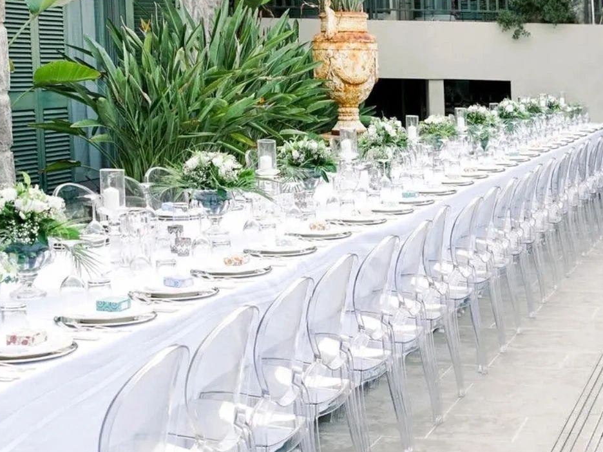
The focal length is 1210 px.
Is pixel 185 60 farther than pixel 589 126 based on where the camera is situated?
No

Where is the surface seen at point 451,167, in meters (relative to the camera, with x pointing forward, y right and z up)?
(8.16, 1.01, 0.39)

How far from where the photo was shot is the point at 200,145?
29.6 ft

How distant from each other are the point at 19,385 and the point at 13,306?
531mm

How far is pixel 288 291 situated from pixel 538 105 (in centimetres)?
809

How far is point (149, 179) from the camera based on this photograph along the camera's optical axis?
6.35 meters

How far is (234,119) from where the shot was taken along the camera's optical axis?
9313mm

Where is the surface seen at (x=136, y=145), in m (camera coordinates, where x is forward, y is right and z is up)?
(9.11, -1.25, 0.61)

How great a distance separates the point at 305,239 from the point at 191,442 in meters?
2.03

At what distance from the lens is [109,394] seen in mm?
3284

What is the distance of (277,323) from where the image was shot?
368 cm

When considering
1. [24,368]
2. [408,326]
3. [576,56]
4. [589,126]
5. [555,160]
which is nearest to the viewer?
[24,368]

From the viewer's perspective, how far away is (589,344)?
670 cm

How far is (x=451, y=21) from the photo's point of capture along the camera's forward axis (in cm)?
1629

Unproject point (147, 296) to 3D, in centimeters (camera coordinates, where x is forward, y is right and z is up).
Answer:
(385, -49, -23)

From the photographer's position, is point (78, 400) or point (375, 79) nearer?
point (78, 400)

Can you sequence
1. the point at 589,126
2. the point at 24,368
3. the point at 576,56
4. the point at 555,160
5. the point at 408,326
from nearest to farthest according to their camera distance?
the point at 24,368 → the point at 408,326 → the point at 555,160 → the point at 589,126 → the point at 576,56

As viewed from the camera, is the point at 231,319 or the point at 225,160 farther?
the point at 225,160

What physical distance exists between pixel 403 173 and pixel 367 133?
0.43 m

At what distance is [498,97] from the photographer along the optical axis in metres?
16.6

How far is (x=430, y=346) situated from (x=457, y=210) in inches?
69.7

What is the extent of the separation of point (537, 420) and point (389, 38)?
455 inches

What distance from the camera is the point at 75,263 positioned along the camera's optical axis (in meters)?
3.95
